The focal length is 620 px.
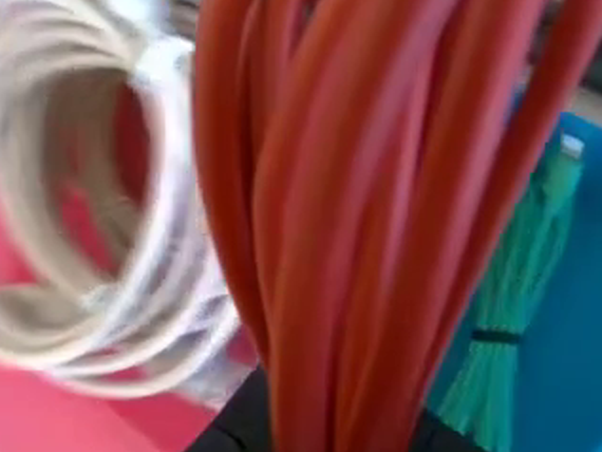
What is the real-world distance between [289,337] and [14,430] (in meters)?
0.255

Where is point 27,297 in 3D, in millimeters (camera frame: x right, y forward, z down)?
(-109, 237, 28)

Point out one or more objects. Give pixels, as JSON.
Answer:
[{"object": "green cable", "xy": [513, 310]}]

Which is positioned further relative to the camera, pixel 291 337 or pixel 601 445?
pixel 601 445

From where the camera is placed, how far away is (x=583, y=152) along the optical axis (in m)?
0.215

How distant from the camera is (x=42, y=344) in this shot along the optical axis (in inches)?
8.48

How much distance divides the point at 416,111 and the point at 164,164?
5.27 inches

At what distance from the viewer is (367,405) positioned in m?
0.069

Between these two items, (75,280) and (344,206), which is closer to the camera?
(344,206)

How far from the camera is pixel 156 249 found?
0.192 m

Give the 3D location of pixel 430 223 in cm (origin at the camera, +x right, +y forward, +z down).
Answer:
(1.4, 6.8, 0.0)

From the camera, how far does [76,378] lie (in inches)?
8.45

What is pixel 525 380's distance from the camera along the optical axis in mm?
244

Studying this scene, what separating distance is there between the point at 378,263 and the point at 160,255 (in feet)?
0.442

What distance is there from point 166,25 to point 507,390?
0.599 feet

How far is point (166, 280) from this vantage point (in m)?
0.195

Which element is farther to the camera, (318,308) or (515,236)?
(515,236)

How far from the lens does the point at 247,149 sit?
84 mm
